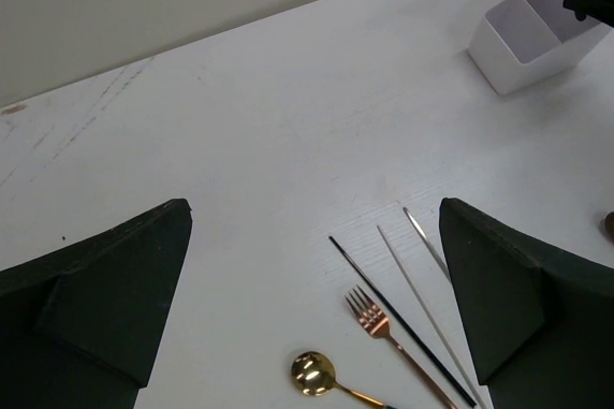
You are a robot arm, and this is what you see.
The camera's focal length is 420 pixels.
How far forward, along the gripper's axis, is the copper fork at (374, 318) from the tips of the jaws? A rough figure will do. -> 0.07 metres.
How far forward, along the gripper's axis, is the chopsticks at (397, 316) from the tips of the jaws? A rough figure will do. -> 0.07 metres.
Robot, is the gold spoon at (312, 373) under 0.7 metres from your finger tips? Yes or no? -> Yes.
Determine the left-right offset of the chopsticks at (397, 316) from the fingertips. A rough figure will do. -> 0.08 metres to the right.
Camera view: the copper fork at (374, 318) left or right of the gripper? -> Right.
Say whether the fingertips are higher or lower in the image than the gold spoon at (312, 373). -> Higher.
